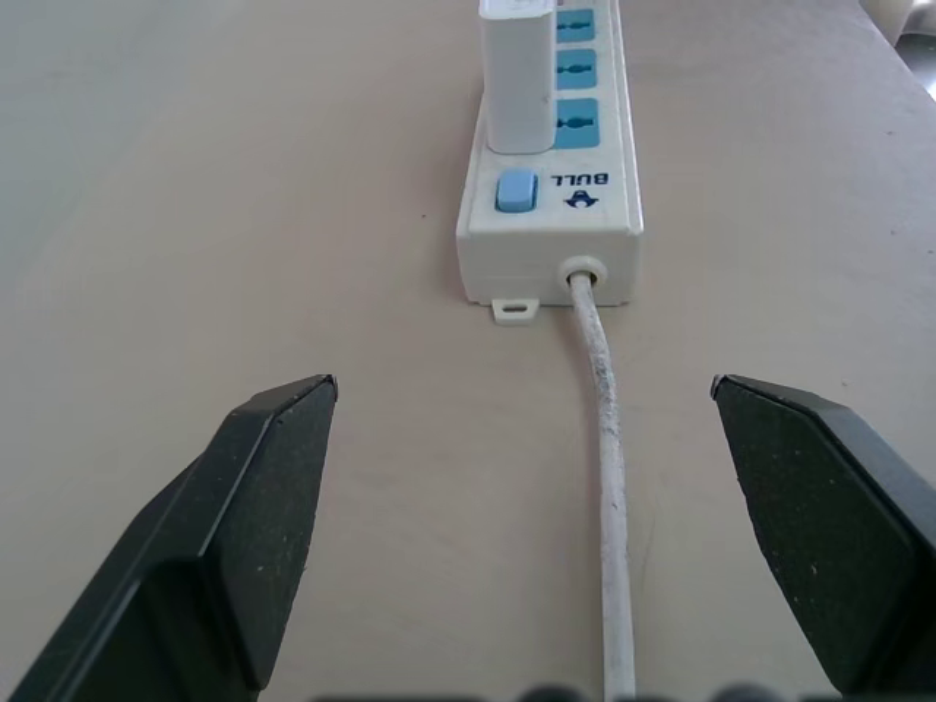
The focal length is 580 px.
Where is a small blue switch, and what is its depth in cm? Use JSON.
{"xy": [515, 192], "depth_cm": 18.5}
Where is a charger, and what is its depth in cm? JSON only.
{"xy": [519, 75], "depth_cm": 18.1}
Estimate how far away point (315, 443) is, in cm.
9.3
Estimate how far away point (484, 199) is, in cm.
19.0
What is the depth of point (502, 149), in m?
0.202
